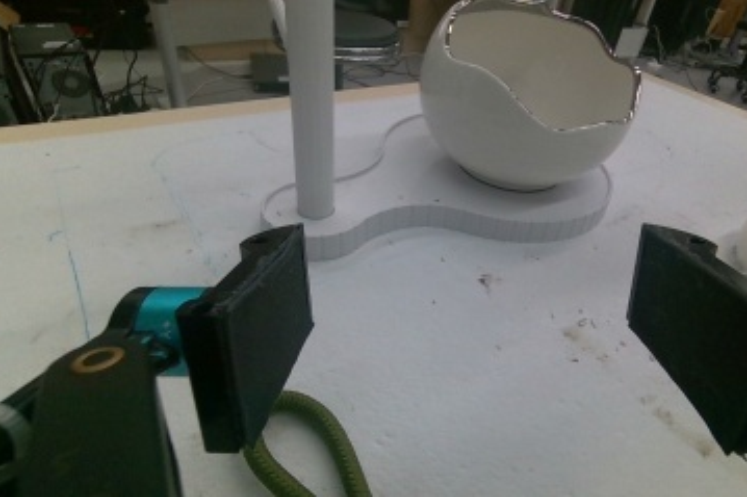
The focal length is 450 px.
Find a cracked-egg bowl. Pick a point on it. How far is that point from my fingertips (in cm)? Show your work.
Where the fingertips would meet: at (472, 273), depth ≈ 11.2 cm
Cracked-egg bowl: at (535, 96), depth ≈ 33.5 cm
Ahead = object depth − fingertip depth = 33.5 − 11.2 = 22.3 cm
Right of the fingertips ≈ 6.9 cm
Down from the fingertips ≈ -11.8 cm
Straight-line distance = √(ahead² + right² + down²) = √(22.3² + 6.9² + (-11.8)²) = 26.2 cm
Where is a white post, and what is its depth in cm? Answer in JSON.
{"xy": [313, 105], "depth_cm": 20.7}
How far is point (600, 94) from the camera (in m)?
0.30
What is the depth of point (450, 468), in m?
0.16
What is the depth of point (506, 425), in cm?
17.2
